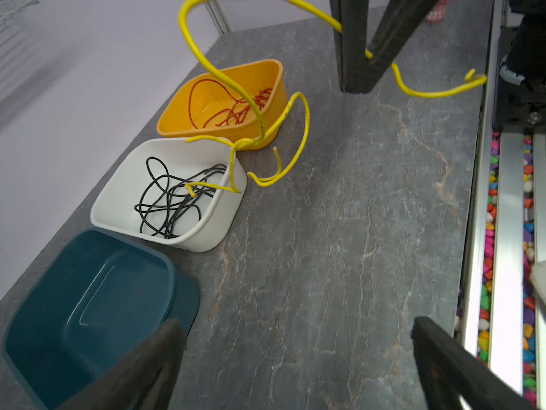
**How much approach distance remains between the fingertips and the teal bin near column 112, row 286? Round it. Answer in a sentence.**
I'd say 21 centimetres.

**how much left or right till im lined up with the teal bin
Round it. Tell me briefly.**
Should be 28 centimetres left.

**How far ahead of the fingertips, along the approach axis, is the white plastic tub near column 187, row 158? Round it. Tell me briefly.**
Looks like 35 centimetres.

**Could you work out how far sideways the hand needs to shift to line up with the white plastic tub? Round it. Tell me briefly.**
About 19 centimetres left, I think.

